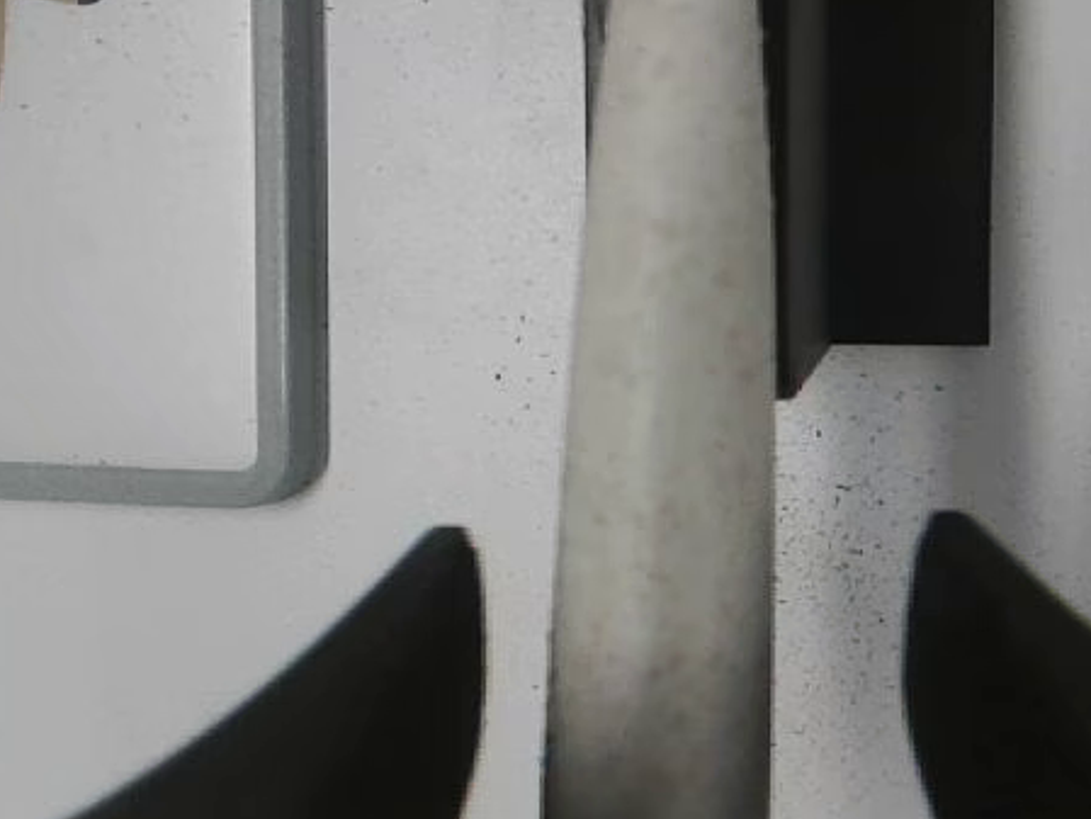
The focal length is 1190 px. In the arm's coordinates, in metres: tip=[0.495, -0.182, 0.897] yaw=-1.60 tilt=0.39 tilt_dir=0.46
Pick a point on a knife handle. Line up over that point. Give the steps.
Knife handle: at (659, 319)
Going straight down, the gripper lands at: (697, 618)
Error right in the picture ≈ 0.001 m
Error up in the picture ≈ 0.031 m
Picture right, in the arm's axes = (cos(yaw), sin(yaw)) = (cos(-1.60), sin(-1.60)) = (-0.029, -1.000)
Picture up, in the arm's axes = (-sin(yaw), cos(yaw)) = (1.000, -0.029)
Move = error right × picture right + error up × picture up = 0.001 × (-0.029, -1.000) + 0.031 × (1.000, -0.029) = (0.031, -0.002) m
New position = tip + move = (0.495, -0.182) + (0.031, -0.002) = (0.526, -0.184) m
Distance to move = √(0.031² + (-0.002)²) = 0.031 m
Lined up to begin with (within 0.02 m)? 0.031 ≥ 0.02, so no
